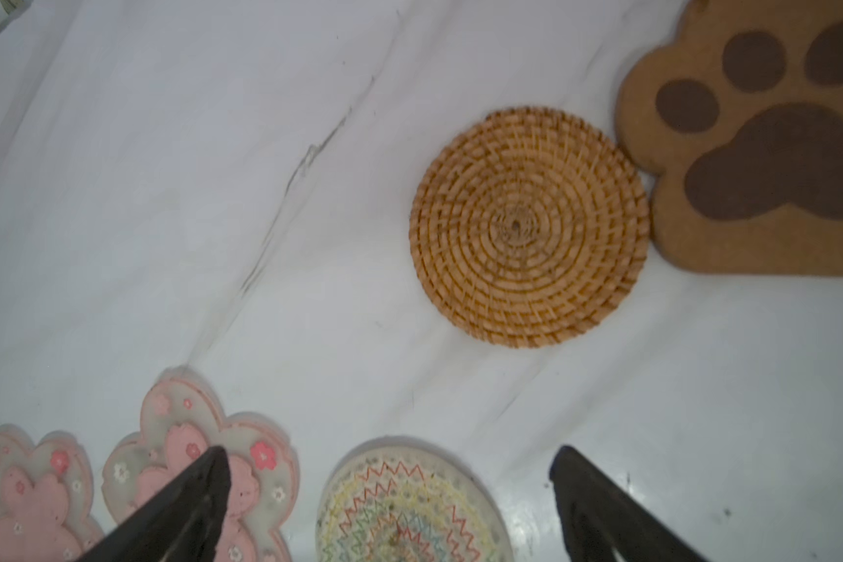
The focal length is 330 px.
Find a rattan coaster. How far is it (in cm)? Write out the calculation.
Position in the image: (531, 225)
Endpoints: (450, 143), (606, 314)
Apparent size = √((606 − 450)² + (314 − 143)²) = 231 px
Physical size ≈ 10.6 cm
Depth = focal length × physical size / apparent size = 330 × 10.6 / 231 = 15.1 cm
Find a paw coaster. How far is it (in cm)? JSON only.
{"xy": [743, 113], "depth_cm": 13.4}
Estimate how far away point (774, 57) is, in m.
0.131
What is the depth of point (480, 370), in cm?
16.8
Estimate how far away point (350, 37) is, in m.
0.186
